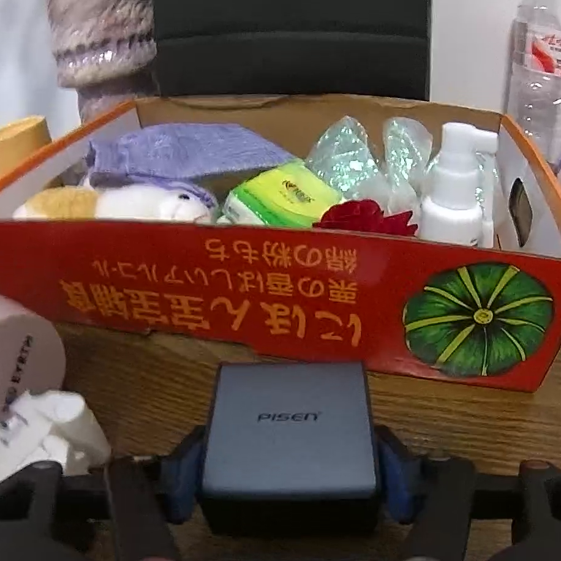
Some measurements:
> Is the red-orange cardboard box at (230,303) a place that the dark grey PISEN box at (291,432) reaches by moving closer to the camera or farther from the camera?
farther
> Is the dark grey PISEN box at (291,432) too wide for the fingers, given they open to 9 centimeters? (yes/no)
no
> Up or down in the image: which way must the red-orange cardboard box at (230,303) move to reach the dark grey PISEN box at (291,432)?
down
